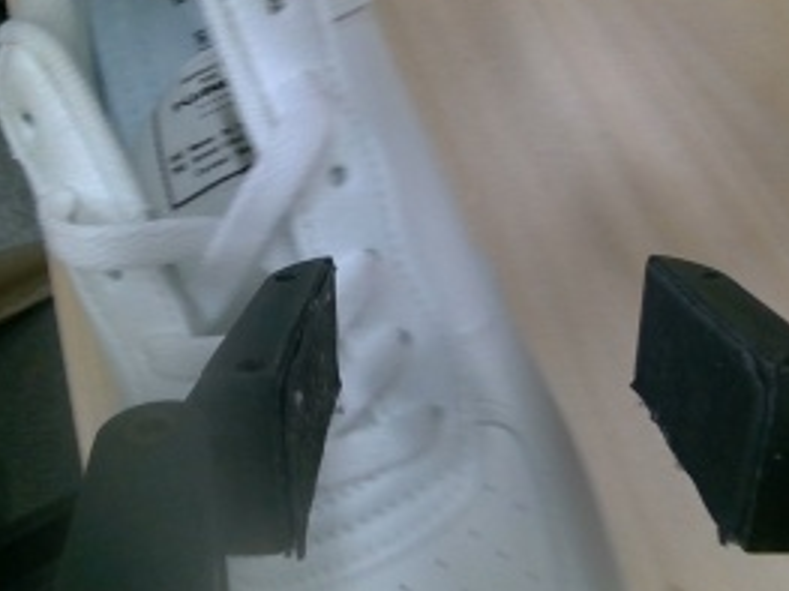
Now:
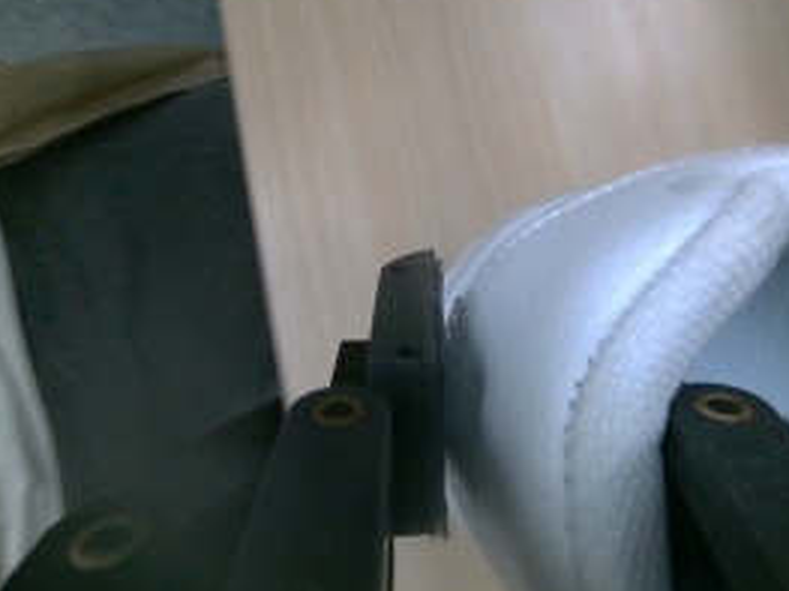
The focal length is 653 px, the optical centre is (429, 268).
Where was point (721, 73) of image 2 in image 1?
[566, 232]
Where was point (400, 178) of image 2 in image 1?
hidden
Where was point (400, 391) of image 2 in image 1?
on the gripper
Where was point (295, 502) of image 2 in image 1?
on the gripper
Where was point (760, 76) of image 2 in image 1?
[608, 230]
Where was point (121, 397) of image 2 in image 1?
out of view
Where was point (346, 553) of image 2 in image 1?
on the gripper
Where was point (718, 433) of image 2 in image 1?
on the gripper
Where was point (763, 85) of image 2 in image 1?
[612, 239]
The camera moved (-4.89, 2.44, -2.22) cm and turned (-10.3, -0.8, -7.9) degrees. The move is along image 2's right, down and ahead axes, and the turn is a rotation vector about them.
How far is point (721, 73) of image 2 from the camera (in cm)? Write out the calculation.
In image 1: (566, 232)
Lens distortion: small
With the camera's turn undone = (566, 232) rotated by (10.3, 0.8, 7.9) degrees = (591, 132)
Parallax in x = 591 - 721 = -130 px
Pixels from centre = 591 - 429 = 162 px
Depth = (focal length · move right - pixels from centre · move ahead) / parallax = (653 · (-4.89) - 162 · (-2.22)) / (-130) = (-3193.17 - (-359.64)) / (-130) = -2833.53 / (-130) = 21.8 cm
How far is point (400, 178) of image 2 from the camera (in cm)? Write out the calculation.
In image 1: hidden, so can't triangulate
Estimated depth ≈ 22.5 cm
